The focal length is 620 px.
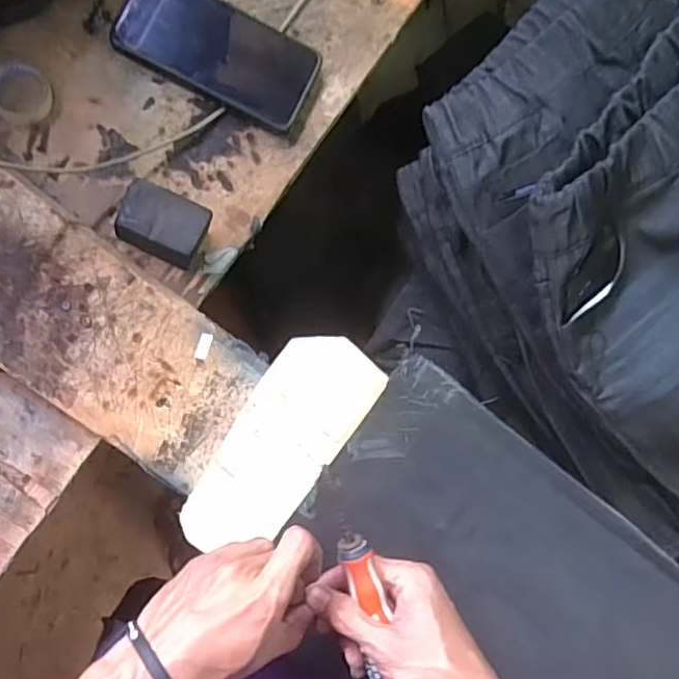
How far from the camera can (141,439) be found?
0.461m

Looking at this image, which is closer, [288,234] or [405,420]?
[405,420]

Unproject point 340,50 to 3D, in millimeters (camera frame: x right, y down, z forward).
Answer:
(-3, -243, 566)

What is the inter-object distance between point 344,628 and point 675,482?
1.365 ft

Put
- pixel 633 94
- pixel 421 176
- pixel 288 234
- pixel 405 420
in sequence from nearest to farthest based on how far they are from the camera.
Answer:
pixel 405 420, pixel 633 94, pixel 421 176, pixel 288 234

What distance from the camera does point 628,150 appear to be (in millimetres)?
546

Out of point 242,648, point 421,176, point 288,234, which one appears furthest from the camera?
point 288,234

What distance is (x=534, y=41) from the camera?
22.18 inches

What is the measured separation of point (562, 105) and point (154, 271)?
14.19 inches

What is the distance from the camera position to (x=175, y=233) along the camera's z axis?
466 mm

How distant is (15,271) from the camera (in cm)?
45.3

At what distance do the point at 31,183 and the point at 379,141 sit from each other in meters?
0.573

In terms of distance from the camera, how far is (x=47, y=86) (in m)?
0.493

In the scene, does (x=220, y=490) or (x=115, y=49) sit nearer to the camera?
(x=220, y=490)

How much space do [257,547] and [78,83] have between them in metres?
0.392

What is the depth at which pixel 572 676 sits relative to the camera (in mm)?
505

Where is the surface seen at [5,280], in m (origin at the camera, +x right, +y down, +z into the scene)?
(-0.254, -0.045, 0.451)

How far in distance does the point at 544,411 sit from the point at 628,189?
22.1 centimetres

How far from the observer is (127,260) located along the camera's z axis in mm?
486

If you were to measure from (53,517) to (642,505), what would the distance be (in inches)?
40.06

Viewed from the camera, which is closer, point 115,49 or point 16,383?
point 16,383

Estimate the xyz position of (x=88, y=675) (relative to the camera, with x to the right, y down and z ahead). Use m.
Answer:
(-0.145, 0.195, 0.323)

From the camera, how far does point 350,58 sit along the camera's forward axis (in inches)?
22.33
